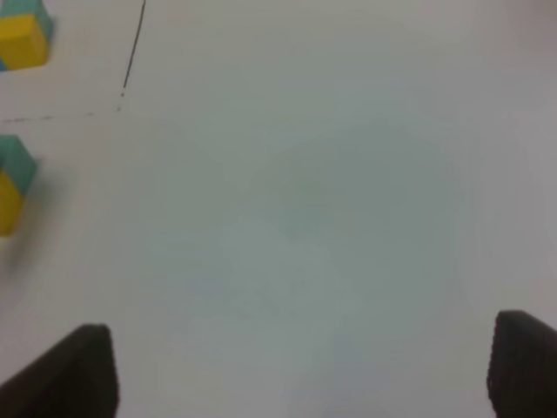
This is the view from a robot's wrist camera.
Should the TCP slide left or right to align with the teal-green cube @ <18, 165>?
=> That's left.
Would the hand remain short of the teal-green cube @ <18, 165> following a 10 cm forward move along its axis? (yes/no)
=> yes
